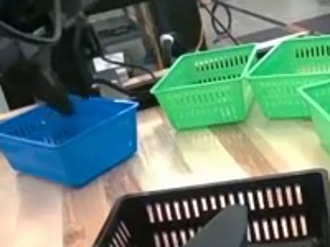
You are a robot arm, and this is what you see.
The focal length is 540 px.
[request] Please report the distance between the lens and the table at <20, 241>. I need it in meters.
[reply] About 0.536 m
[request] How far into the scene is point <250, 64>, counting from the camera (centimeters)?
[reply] About 68.0 cm
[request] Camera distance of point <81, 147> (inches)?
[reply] About 23.8 in
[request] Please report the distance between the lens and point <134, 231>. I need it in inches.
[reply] About 15.8 in
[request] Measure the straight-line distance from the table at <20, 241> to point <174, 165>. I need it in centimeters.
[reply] About 17.6 cm
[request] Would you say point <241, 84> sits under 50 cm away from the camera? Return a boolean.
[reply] False
